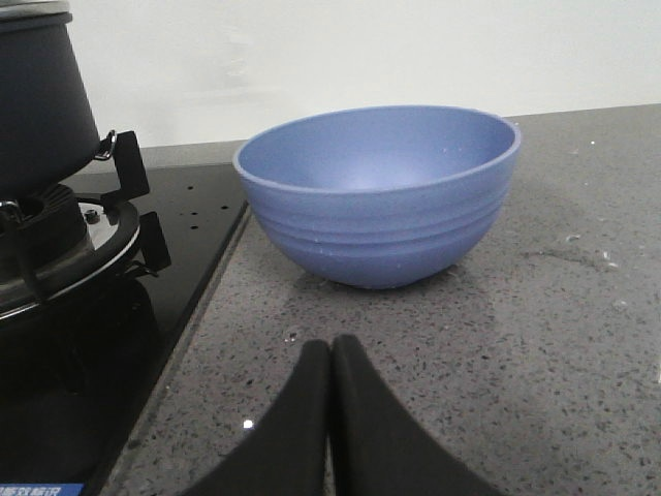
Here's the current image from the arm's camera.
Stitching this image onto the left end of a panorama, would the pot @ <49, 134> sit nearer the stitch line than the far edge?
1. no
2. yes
1
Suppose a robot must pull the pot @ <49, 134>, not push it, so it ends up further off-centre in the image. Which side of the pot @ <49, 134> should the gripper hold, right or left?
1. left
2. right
1
